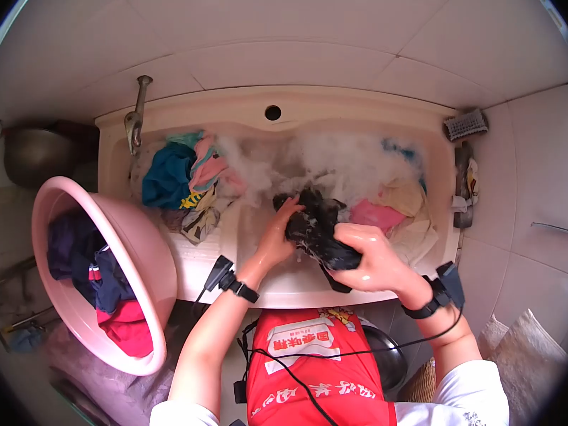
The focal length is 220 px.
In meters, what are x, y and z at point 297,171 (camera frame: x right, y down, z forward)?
(0.034, -0.105, 0.547)

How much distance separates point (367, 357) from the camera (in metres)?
0.445

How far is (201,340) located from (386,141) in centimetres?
60.9

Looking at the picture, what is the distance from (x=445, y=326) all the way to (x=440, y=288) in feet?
0.275

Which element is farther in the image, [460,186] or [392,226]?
[392,226]

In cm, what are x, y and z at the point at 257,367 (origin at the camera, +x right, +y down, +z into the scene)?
(-7.1, 41.5, 47.4)

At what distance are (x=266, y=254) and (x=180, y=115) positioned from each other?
354 millimetres

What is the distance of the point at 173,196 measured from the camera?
473 mm

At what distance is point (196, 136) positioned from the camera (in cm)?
45.5

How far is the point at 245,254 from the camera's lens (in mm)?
560

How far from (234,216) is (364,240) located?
381mm

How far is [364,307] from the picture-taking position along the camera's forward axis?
1276 mm

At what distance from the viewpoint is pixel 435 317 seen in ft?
0.778

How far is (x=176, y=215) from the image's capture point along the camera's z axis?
50.5 cm

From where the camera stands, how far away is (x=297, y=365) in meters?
0.431

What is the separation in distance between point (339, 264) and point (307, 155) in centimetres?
35.5

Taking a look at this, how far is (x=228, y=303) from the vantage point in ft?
1.137

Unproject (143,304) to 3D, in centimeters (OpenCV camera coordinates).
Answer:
(-20.6, 13.8, 25.1)

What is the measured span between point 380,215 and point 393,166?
0.139 m
